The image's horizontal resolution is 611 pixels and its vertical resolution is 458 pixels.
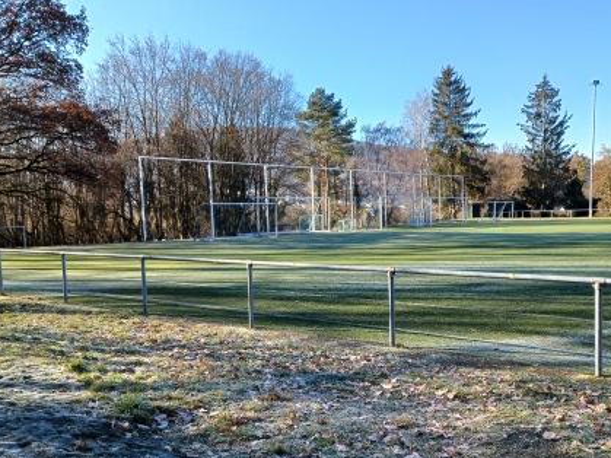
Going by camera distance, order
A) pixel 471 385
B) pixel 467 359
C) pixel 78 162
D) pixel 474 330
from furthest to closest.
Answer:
pixel 78 162 → pixel 474 330 → pixel 467 359 → pixel 471 385

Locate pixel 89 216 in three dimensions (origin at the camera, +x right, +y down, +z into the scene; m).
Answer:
(-15.83, -0.86, 46.49)

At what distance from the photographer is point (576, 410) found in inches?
182

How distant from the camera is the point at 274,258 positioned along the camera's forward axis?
2254 cm

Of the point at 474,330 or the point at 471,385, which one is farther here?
the point at 474,330

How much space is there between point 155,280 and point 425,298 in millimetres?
7462

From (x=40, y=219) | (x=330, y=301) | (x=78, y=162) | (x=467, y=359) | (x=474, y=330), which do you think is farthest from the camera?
(x=40, y=219)

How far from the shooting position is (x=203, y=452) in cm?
401

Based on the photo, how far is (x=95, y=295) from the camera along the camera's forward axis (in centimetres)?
1301

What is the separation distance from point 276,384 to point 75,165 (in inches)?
1173

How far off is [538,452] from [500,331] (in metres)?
4.71

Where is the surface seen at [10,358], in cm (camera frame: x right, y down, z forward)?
(-303, 134, 651)

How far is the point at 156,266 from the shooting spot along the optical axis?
20808 mm

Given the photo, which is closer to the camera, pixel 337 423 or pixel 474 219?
pixel 337 423

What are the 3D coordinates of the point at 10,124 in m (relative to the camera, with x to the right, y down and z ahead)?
(-14.77, -5.21, 32.33)

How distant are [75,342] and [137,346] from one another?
814 mm

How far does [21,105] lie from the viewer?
3034 centimetres

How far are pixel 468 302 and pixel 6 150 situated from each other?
3509 centimetres

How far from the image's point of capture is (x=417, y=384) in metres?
5.58

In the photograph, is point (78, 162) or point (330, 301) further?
point (78, 162)

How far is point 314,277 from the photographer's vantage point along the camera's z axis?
15.7 meters

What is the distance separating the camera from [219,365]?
253 inches

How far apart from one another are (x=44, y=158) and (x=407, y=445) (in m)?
32.6
